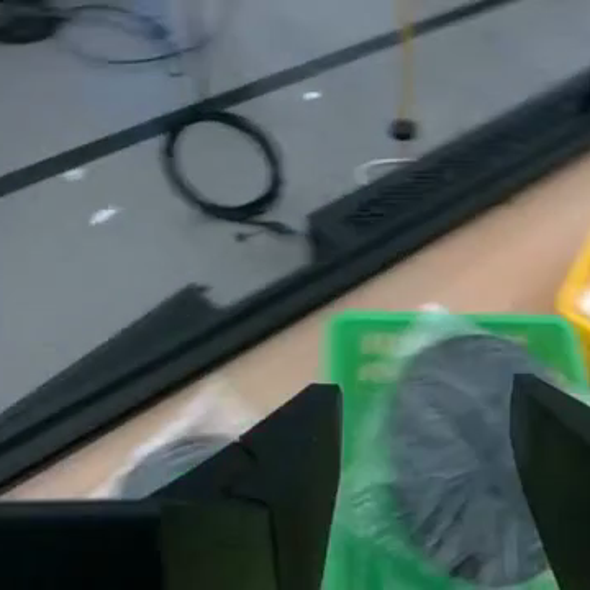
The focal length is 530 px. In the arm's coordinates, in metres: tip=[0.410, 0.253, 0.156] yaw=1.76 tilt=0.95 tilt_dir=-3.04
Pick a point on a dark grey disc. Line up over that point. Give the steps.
Dark grey disc: pixel (466, 518)
Where the gripper would land: (368, 512)
Error right in the picture ≈ 0.037 m
Error up in the picture ≈ -0.001 m
Picture right, in the arm's axes = (cos(yaw), sin(yaw)) = (cos(1.76), sin(1.76)) = (-0.188, 0.982)
Picture up, in the arm's axes = (-sin(yaw), cos(yaw)) = (-0.982, -0.188)
Move = error right · picture right + error up · picture up = 0.037 · (-0.188, 0.982) + (-0.001) · (-0.982, -0.188) = (-0.006, 0.037) m
Goal = tip + move = (0.410, 0.253) + (-0.006, 0.037) = (0.404, 0.290) m
Length of the move = √((-0.006)² + 0.037²) = 0.037 m
Lined up before the move (within 0.02 m)? 0.037 ≥ 0.02, so no
